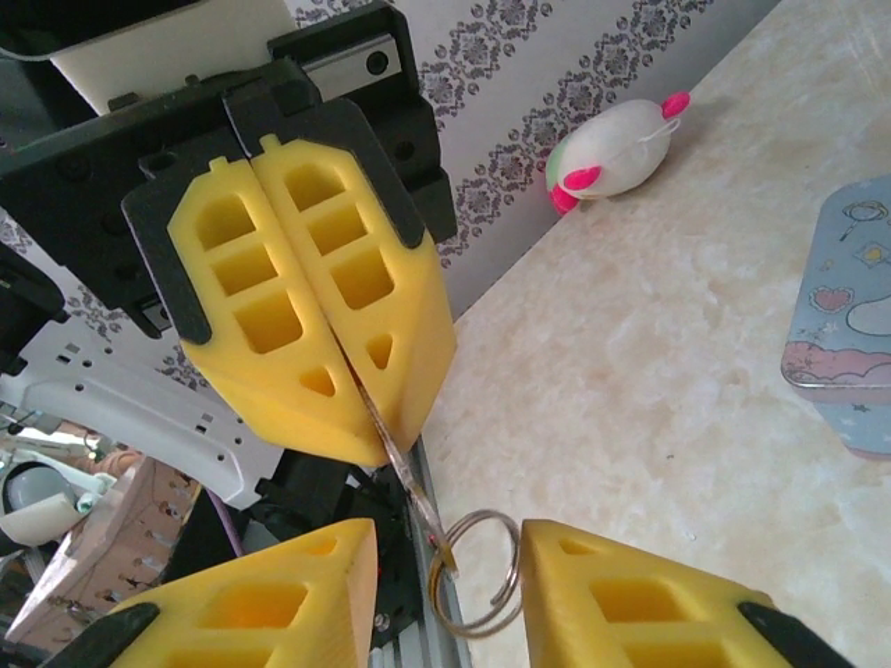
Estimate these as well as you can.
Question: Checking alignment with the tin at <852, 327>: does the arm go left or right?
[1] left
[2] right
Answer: [2]

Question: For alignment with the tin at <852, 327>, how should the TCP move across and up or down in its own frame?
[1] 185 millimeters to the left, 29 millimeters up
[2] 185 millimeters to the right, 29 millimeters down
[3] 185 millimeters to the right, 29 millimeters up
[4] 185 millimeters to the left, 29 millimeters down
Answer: [2]

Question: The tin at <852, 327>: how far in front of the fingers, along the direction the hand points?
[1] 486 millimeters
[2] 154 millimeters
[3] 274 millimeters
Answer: [2]

